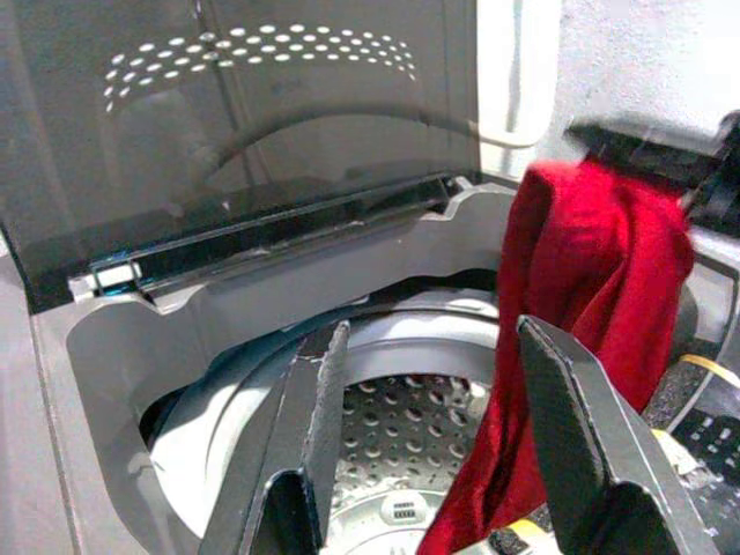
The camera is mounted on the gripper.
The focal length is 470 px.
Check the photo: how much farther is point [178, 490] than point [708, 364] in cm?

About 7.7cm

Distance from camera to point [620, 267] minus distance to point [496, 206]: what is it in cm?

About -25.8cm

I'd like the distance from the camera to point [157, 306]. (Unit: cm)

About 33.6cm

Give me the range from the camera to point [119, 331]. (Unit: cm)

About 30.9cm

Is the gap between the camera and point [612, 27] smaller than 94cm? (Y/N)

Y

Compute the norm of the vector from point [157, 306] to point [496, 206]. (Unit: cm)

About 33.4cm

